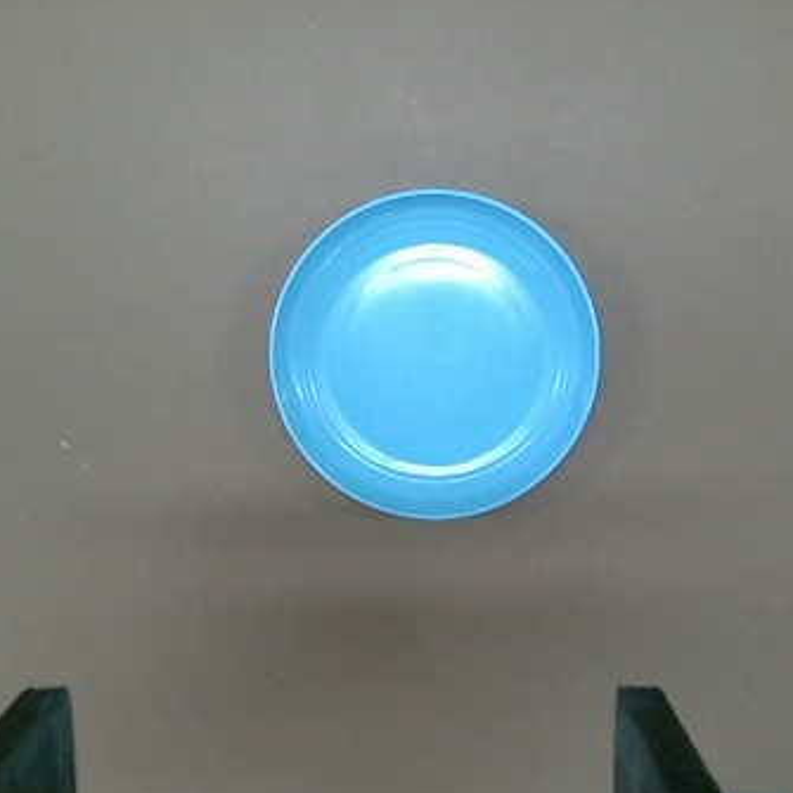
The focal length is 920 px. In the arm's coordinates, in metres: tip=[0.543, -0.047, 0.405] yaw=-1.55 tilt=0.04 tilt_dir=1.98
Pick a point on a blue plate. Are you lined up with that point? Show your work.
Blue plate: pixel (436, 353)
Where the gripper would land: (413, 393)
Gap right in the image ≈ 0.016 m
Gap up in the image ≈ 0.025 m
Image right, in the arm's axes = (cos(yaw), sin(yaw)) = (cos(-1.55), sin(-1.55)) = (0.021, -1.000)
Image up, in the arm's axes = (-sin(yaw), cos(yaw)) = (1.000, 0.021)
Move = gap right × image right + gap up × image up = 0.016 × (0.021, -1.000) + 0.025 × (1.000, 0.021) = (0.025, -0.015) m
New position = tip + move = (0.543, -0.047) + (0.025, -0.015) = (0.568, -0.062) m
Distance to move = √(0.025² + (-0.015)²) = 0.029 m
Lined up (within 0.02 m)? 0.029 ≥ 0.02, so no
